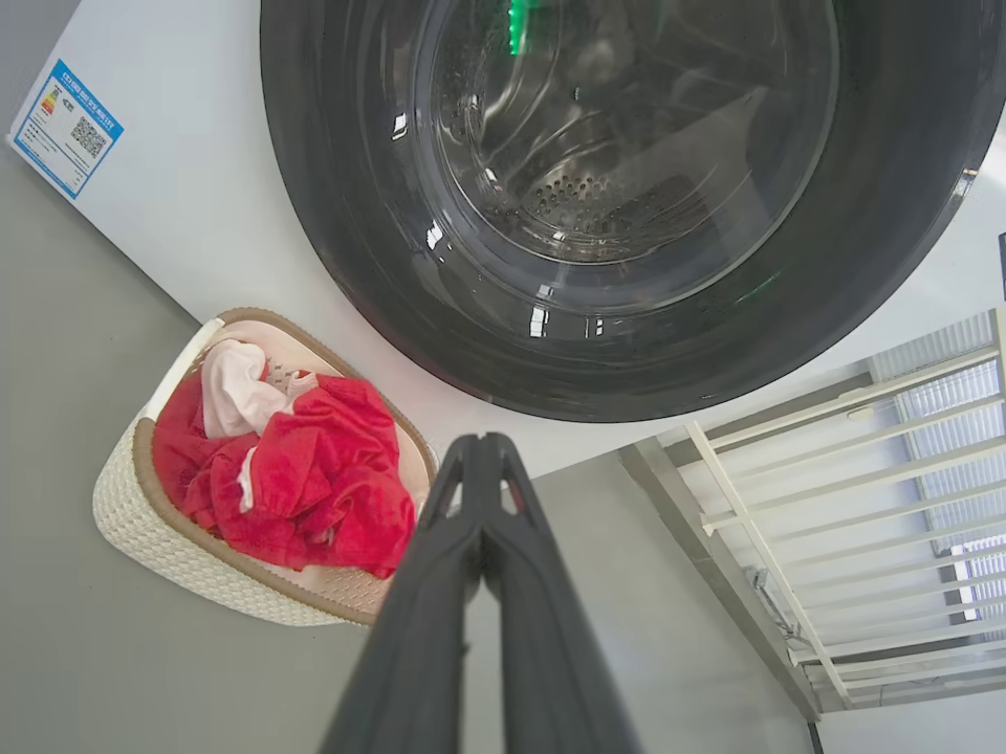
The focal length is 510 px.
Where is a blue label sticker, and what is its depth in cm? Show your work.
Location: (67, 134)
Edge pixels: (32, 104), (105, 156)
Apparent span = √((105 - 32)² + (156 - 104)²) = 90 px
Real span ≈ 8.5 cm
Distance from the camera = focal length · real span / apparent span = 510 · 8.5 / 90 = 48.2 cm
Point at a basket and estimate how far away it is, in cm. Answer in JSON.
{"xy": [282, 600], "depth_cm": 42.8}
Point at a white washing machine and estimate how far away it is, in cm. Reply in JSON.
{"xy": [603, 211], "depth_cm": 46.8}
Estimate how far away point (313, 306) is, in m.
0.531
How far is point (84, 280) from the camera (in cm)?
46.7
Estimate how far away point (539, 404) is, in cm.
49.3
